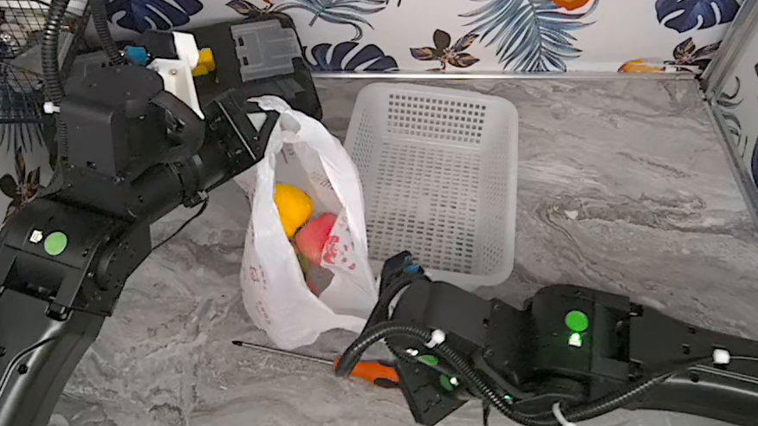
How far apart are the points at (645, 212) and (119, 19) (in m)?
0.983
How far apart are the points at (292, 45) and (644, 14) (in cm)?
64.0
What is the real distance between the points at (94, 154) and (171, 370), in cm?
54.3
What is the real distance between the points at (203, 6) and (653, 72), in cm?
87.4
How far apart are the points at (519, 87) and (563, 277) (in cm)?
40.3
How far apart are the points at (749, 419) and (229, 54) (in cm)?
83.0
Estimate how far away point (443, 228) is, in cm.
102.6
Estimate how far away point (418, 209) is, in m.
1.039
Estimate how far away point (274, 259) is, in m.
0.656
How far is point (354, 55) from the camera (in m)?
1.245
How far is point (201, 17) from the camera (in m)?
1.164
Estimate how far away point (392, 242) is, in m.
1.011
